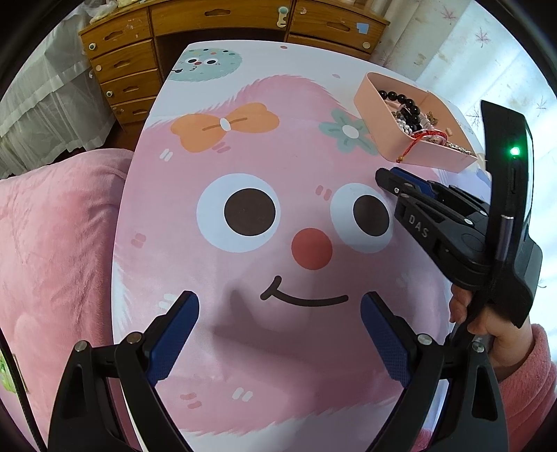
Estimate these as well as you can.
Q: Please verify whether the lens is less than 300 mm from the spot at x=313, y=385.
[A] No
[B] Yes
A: B
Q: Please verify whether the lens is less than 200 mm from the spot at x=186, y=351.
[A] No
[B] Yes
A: B
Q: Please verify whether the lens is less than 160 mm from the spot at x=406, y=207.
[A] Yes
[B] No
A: A
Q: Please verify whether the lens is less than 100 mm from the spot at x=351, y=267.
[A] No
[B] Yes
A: A
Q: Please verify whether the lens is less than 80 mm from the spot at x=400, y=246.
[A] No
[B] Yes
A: A
